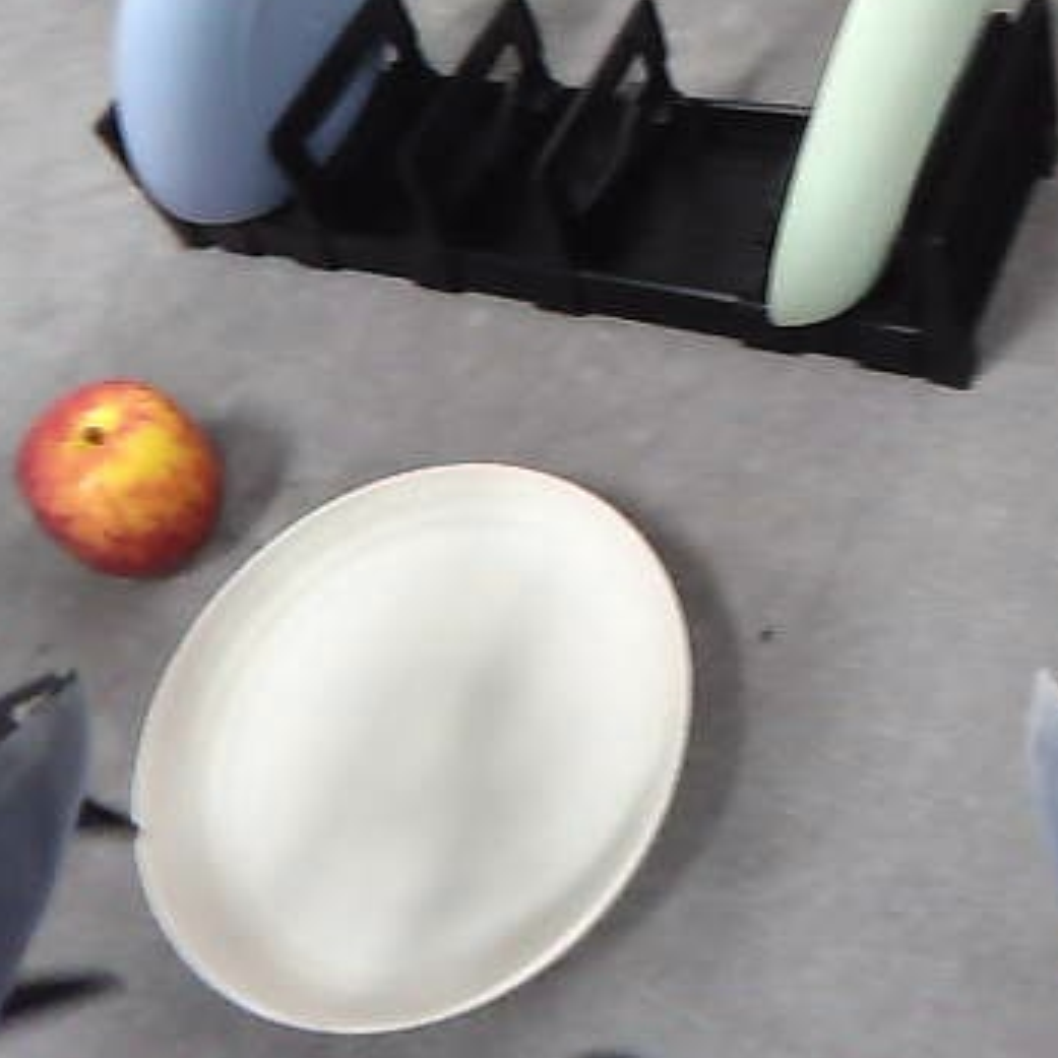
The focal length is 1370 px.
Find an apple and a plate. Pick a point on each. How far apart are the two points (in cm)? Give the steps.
Apple: at (117, 464), depth ≈ 52.3 cm
Plate: at (416, 736), depth ≈ 48.3 cm
Difference in the image plane ≈ 15.2 cm
Depth difference = 52.3 - 48.3 = 4.0 cm
Straight-line distance = √(difference in the image plane² + depth difference²) = √(15.2² + 4.0²) = 15.7 cm
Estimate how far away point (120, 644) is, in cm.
55.1
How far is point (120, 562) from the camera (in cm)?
54.0
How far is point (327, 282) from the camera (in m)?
0.63
